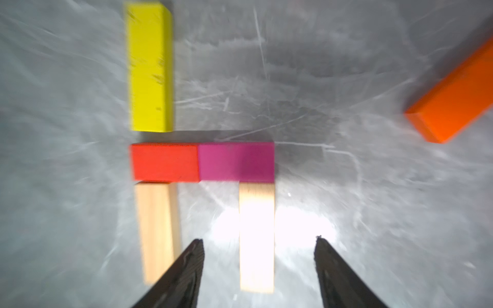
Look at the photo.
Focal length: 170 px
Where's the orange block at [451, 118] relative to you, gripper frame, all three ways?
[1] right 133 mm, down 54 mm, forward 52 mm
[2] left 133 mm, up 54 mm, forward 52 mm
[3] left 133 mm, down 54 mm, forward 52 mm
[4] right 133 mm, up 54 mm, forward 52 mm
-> [4]
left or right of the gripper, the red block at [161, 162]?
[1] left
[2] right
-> [1]
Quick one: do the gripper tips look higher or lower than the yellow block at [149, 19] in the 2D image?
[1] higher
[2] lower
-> [2]
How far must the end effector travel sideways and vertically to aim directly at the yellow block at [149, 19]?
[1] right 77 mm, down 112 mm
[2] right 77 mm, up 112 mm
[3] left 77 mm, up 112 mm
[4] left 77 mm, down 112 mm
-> [3]
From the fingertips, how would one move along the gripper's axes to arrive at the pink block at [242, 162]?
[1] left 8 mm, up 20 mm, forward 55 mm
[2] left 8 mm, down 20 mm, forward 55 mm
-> [1]
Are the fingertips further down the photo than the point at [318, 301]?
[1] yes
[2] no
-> [2]
